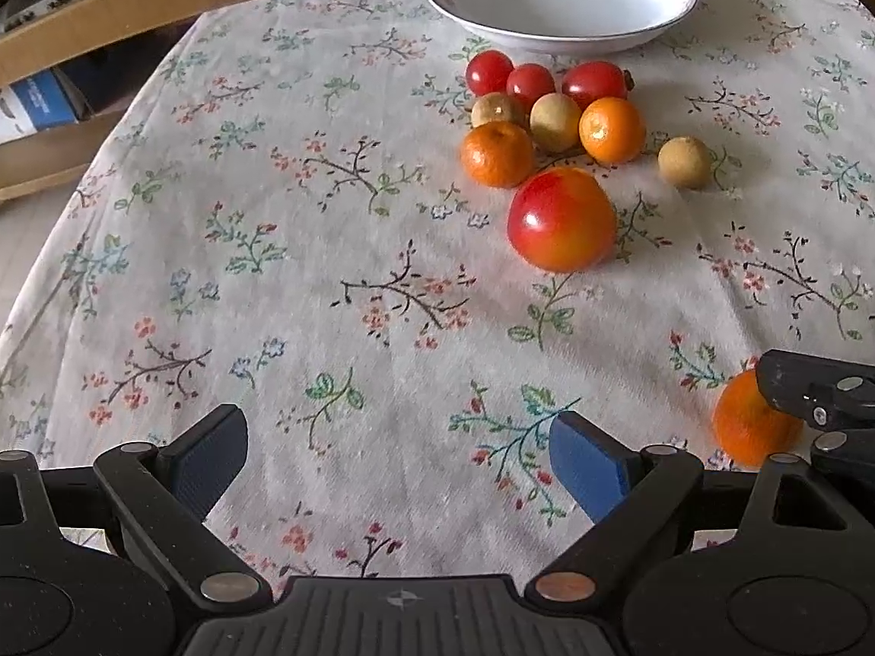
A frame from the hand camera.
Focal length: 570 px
Q1. Based on this photo, what's the distance between the big red apple at (563, 220) and the floral cloth at (289, 269)? In cm, please. Tell me briefly.
A1. 12.1cm or so.

Q2. Jaw opening for the big red apple at (563, 220)? In cm, please. Tell me briefly.
A2. About 4.3cm across.

Q3. I want to know how far the wooden TV stand at (61, 26) is from the lone orange at (749, 421). In cm, please. Answer in a sentence.
A3. That's roughly 63.7cm.

Q4. What's the camera depth reading for the big red apple at (563, 220)? In cm, please. Tell me briefly.
A4. Close to 20.4cm.

